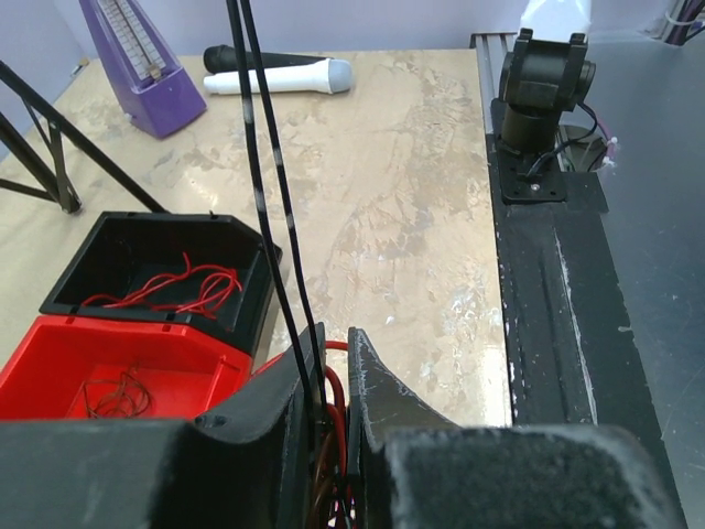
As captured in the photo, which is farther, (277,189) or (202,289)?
(277,189)

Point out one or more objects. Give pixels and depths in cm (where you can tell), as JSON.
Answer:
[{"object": "dark curl", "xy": [118, 393], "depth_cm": 39.2}, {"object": "dark strand", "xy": [261, 203]}]

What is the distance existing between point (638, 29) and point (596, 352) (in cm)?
58.8

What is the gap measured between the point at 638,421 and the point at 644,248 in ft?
0.61

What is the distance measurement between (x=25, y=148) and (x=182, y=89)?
22.5cm

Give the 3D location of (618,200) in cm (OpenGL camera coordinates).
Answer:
(29.0, 7.6, -47.6)

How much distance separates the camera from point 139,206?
1.791 feet

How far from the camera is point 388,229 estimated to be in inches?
19.28

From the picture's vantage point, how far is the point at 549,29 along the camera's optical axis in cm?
40.8

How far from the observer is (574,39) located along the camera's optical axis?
1.327ft

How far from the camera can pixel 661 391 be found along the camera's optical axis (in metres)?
0.35

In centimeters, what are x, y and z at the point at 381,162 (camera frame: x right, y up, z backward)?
(2.9, 13.7, -55.9)

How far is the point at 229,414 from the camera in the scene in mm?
77

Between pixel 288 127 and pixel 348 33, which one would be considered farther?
pixel 348 33

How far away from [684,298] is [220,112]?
636 millimetres

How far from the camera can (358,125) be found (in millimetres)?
610

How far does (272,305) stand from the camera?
441 millimetres

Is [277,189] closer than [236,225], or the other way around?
[236,225]
